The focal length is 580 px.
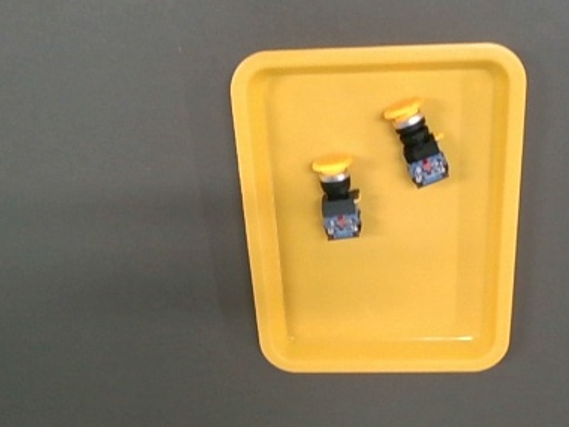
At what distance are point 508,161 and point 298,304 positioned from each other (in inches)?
10.48

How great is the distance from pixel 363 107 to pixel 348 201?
9.1 cm

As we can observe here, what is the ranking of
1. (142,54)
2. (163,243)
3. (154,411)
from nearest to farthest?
(142,54)
(163,243)
(154,411)

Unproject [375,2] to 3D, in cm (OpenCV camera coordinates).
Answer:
(8.3, -19.0, 53.0)

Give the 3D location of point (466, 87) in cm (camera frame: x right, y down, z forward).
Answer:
(17.1, -11.8, 53.6)

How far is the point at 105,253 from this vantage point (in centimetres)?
65.5

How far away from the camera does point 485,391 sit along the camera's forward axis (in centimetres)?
63.0

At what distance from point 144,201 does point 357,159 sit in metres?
0.23

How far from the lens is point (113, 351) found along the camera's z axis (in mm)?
694

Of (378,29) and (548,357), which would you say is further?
(548,357)

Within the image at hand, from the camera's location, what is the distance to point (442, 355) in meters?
0.60

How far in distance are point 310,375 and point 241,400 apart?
9.2 cm

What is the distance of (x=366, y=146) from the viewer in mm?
568

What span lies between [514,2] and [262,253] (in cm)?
33.3

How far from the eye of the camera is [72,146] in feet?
2.04

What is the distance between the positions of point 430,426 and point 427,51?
1.389 feet

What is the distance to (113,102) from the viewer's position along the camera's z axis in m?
0.60

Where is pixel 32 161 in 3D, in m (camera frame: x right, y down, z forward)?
(-0.258, -0.053, 0.635)

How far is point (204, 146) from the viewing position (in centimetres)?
59.9

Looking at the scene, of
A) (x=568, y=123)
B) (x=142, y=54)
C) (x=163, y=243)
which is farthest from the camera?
(x=163, y=243)

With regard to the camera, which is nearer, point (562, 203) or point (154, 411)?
point (562, 203)

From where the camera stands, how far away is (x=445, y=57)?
0.51 m

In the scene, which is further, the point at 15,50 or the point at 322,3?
the point at 15,50
